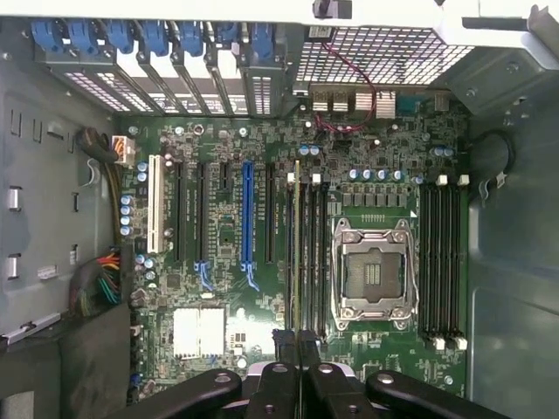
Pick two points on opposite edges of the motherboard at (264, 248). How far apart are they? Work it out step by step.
True size ≈ 30.7 cm
Opposite edges: (135, 250), (467, 247)
Apparent size = √((467 - 135)² + (250 - 247)²) = 332 px
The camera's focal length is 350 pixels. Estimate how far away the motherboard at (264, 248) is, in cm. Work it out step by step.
Distance = focal length × true size / apparent size = 350 × 30.7 / 332 = 32.4 cm
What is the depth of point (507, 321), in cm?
27.2
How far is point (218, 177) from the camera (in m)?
0.315
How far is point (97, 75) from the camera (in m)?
0.224
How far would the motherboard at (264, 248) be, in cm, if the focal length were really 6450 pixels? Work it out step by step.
Distance = focal length × true size / apparent size = 6450 × 30.7 / 332 = 596.4 cm
